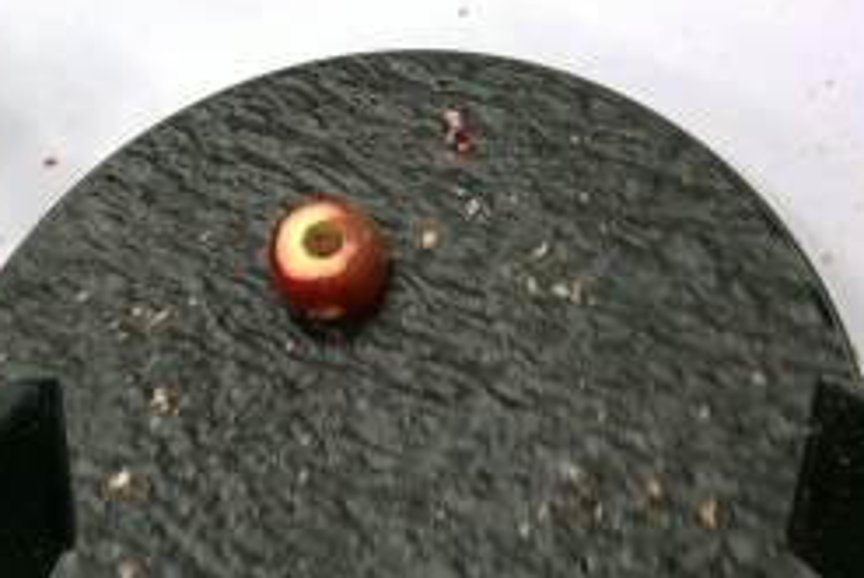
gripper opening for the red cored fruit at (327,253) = 3 cm
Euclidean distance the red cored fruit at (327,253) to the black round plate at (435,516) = 7 cm
